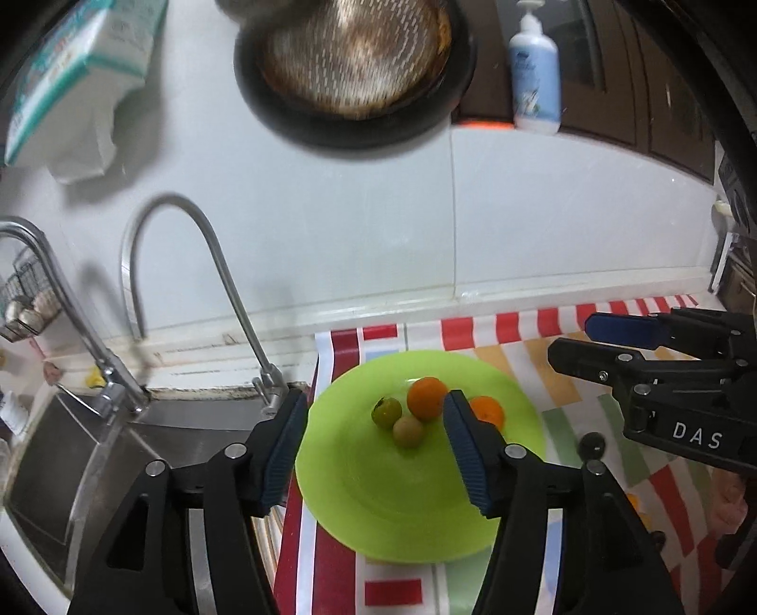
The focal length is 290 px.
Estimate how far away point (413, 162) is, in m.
0.258
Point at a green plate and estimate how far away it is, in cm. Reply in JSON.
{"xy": [390, 503], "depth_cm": 20.0}
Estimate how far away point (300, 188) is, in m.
0.269
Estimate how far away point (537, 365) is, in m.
0.298
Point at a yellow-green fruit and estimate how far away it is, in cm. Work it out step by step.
Pixel: (387, 410)
Edge pixels: (377, 424), (396, 399)
Size in pixels = sqrt((396 - 377)**2 + (424 - 399)**2) = 31 px
Actual size ~ 2.9 cm
Depth = focal length * actual size / size in pixels = 290 * 2.9 / 31 = 27.1 cm
